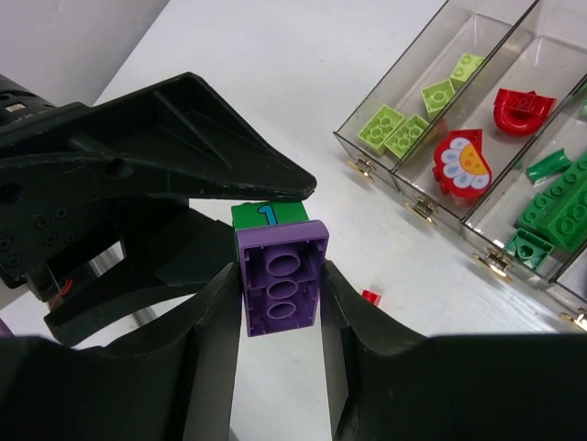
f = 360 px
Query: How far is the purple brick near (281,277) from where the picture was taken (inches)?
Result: around 5.6 in
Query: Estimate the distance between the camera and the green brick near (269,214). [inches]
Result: around 6.1 in
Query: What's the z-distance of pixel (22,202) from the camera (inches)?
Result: around 4.7 in
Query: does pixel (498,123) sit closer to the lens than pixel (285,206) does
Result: no
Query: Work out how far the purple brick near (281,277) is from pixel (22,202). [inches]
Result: around 3.6 in
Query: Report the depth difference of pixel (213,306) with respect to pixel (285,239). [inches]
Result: around -1.2 in
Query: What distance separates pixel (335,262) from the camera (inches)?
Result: around 16.5 in
